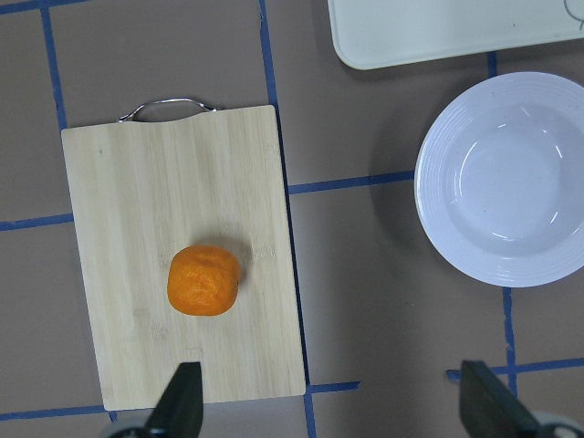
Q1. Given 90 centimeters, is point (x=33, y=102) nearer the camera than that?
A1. yes

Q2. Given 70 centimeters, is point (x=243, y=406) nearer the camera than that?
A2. yes

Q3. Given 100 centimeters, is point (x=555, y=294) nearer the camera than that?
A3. yes

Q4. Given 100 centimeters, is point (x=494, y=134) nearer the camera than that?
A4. yes

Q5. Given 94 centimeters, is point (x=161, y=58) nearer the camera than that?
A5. yes

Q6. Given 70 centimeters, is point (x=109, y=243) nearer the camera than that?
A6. yes

